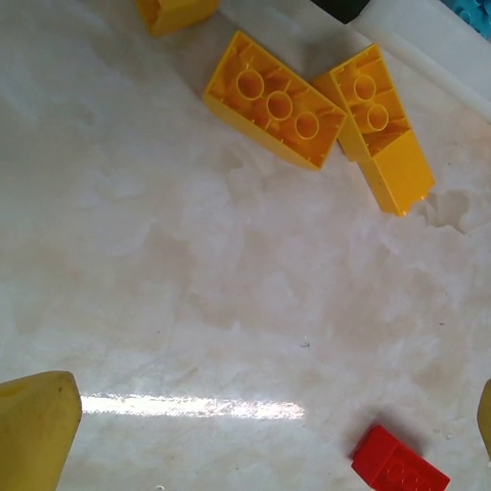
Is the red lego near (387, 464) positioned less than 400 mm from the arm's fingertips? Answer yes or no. Yes.
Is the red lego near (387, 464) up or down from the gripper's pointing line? Down.
